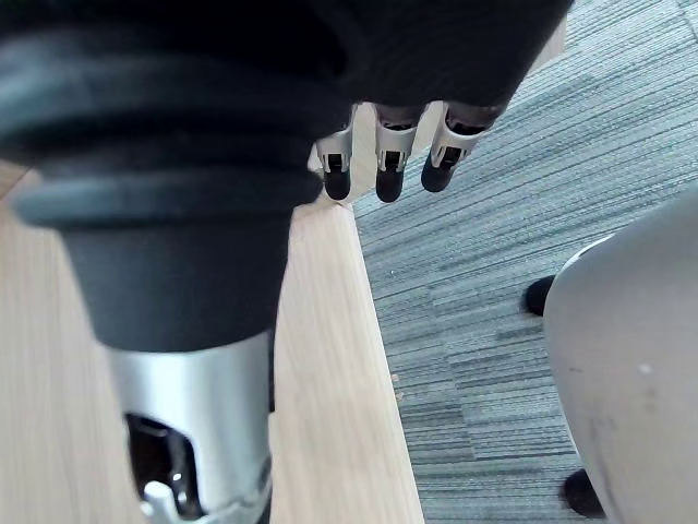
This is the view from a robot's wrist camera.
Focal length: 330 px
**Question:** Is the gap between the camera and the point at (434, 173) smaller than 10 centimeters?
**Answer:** nope

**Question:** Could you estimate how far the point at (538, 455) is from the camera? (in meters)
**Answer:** 0.502 meters

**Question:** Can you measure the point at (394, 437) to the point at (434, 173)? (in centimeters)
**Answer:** 53.7 centimeters

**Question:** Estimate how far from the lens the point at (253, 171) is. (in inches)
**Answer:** 2.0 inches

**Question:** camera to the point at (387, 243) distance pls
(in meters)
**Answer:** 0.661 meters

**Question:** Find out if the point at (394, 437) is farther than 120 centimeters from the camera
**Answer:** nope

